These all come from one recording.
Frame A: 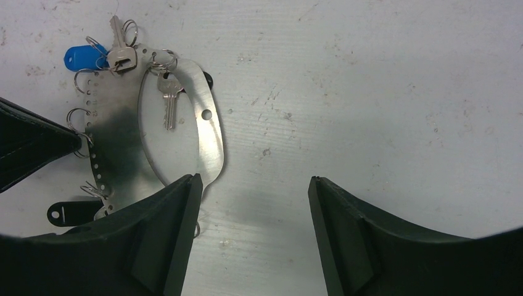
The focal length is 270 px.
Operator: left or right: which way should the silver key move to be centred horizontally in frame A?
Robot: right
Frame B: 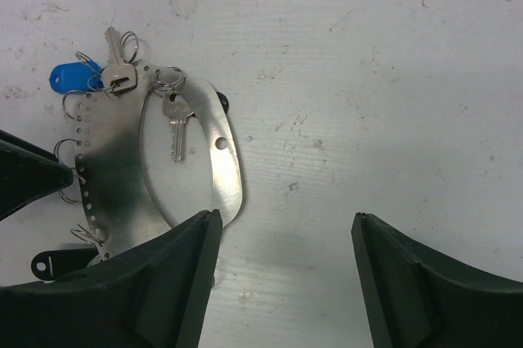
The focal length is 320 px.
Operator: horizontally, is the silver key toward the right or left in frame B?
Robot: left
